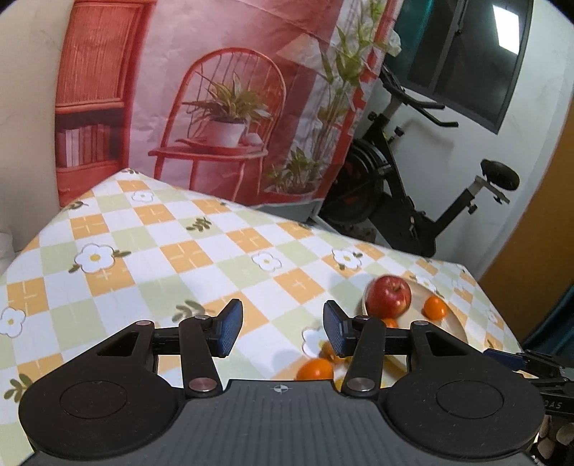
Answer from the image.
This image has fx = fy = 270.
- How far away does the red apple seen at (x=388, y=296) sit from the point where this was shot?
- 30.8 cm
- How far is pixel (x=123, y=74) located from the red apple seen at (x=388, y=296)?
- 71.6 cm
- What distance separates the exercise bike seen at (x=394, y=216) from the camera?
- 127.1 cm
- Estimate the distance that separates pixel (x=475, y=354) and the exercise bike seen at (x=394, y=216).
- 132.4 cm
- Now determine: pixel (x=117, y=97) or the plate seen at (x=452, y=315), which is farther from the camera?
- Pixel (x=117, y=97)
- How far is pixel (x=65, y=265) from me, looking through this camera?
- 24.3 cm
- What distance separates pixel (x=478, y=291) from the plate seen at (x=452, y=315)?
- 25.3 cm
- farther from camera: pixel (x=212, y=73) or pixel (x=123, y=74)?
- Pixel (x=212, y=73)
